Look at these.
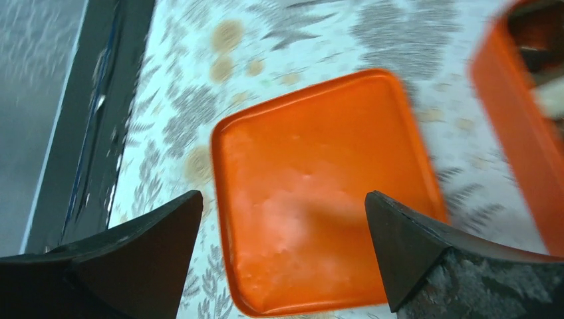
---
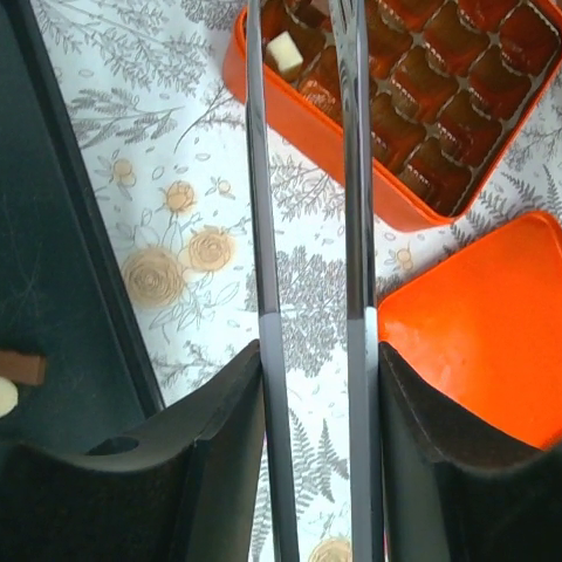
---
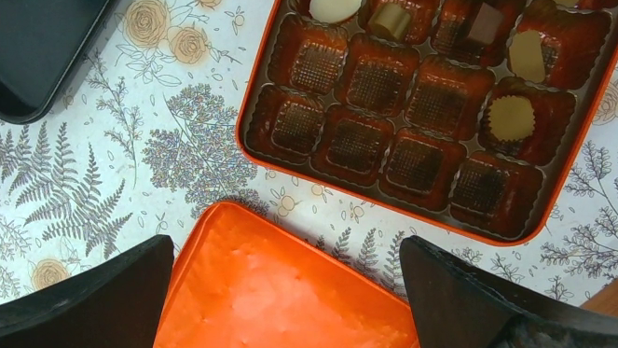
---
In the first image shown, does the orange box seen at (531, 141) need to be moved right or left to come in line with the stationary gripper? left
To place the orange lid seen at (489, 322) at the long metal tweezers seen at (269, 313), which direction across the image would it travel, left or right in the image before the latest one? left
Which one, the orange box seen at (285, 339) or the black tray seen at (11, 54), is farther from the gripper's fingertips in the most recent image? the black tray
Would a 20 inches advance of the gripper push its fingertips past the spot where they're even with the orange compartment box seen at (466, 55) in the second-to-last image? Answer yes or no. yes
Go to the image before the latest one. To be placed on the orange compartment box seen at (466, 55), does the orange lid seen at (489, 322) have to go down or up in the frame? up
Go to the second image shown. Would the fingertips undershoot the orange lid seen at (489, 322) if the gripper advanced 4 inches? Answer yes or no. yes
